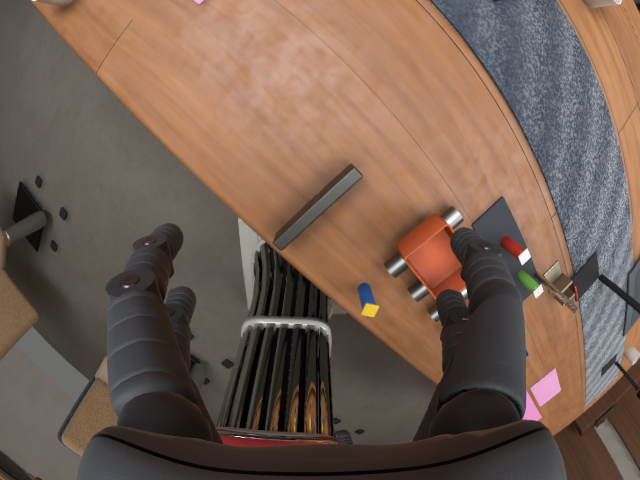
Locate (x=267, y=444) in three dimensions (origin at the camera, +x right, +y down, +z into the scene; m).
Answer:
(-0.092, 0.357, 0.387)

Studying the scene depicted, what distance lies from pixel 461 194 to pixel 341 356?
141.3cm

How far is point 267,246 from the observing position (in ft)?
3.31

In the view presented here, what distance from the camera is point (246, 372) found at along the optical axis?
565 millimetres

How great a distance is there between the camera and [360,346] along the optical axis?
158.1 cm

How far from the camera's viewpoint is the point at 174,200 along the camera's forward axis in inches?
47.48

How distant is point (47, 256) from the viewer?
4.336 ft

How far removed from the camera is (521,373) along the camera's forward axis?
4.3cm

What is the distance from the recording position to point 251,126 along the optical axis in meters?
0.41

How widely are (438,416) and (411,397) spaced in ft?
7.43

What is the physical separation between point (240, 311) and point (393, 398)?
134.2 centimetres

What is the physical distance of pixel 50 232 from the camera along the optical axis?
4.101ft

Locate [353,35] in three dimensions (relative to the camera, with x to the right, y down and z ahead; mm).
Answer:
(53, -323, 353)

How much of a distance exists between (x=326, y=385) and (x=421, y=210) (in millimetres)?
422

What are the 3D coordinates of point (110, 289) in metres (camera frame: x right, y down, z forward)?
(-0.063, 0.015, 0.066)

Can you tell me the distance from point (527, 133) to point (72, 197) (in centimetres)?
201.7

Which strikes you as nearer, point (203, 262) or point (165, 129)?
point (165, 129)

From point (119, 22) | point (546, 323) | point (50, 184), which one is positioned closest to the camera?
point (119, 22)

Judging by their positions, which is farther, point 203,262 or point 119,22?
point 203,262

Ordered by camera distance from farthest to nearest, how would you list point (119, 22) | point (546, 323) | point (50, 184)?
point (50, 184) → point (546, 323) → point (119, 22)

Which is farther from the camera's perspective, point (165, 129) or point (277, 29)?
point (165, 129)

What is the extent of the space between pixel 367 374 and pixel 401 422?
868 mm

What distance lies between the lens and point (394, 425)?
2022mm
